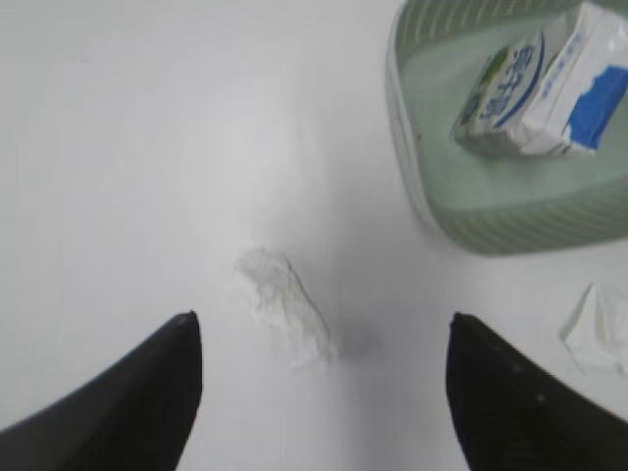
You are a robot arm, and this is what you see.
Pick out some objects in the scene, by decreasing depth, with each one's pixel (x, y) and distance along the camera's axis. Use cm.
1. crumpled white tissue: [596, 337]; 32.5 cm
2. green plastic bin: [438, 49]; 32.1 cm
3. crumpled white tissue: [284, 306]; 31.1 cm

